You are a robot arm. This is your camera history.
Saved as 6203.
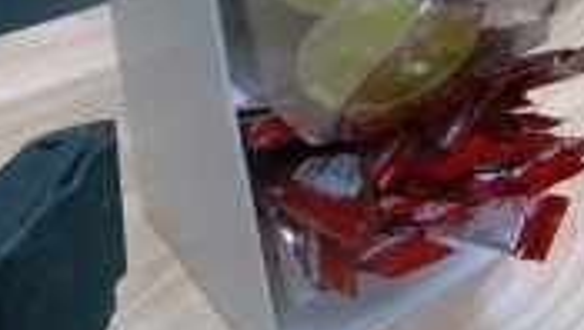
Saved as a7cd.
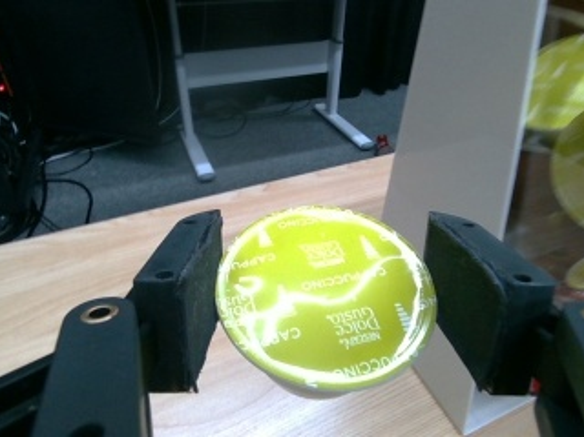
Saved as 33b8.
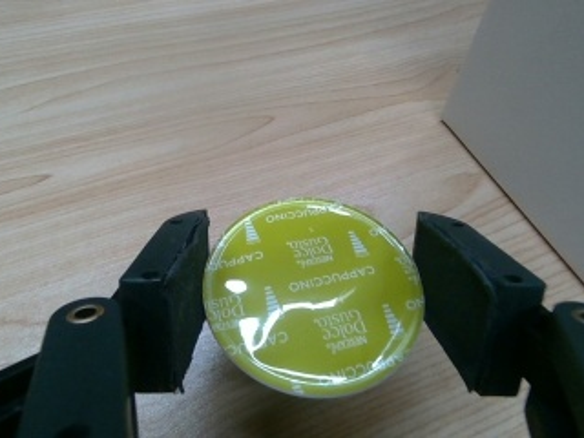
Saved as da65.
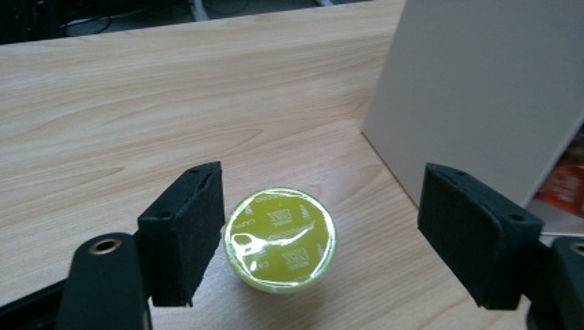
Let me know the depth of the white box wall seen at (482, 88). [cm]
13.2 cm
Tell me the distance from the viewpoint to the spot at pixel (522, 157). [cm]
12.4 cm
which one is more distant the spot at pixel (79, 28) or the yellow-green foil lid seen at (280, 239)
The spot at pixel (79, 28)
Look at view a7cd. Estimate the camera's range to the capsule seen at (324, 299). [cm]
8.6 cm
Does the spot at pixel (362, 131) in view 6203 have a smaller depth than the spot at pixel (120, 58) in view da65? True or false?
True
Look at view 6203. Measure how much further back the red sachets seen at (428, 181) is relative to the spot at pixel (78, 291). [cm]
17.1 cm
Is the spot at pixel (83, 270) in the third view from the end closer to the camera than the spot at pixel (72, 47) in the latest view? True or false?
False
